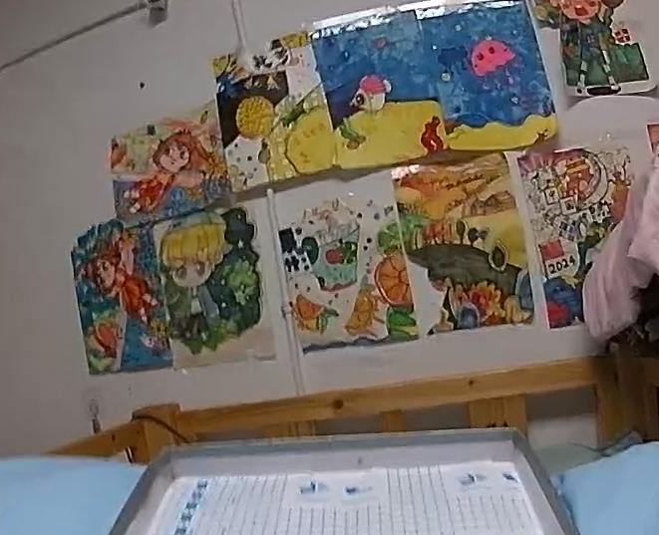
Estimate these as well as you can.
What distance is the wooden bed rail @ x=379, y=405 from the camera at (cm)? 125.2 cm.
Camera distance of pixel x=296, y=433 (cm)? 128.3 cm.
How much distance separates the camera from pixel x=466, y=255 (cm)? 128.0 cm.
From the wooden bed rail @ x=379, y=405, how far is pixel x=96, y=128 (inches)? 38.8 in.
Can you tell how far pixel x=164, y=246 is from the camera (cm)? 141.8 cm.
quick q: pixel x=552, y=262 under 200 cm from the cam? Yes.
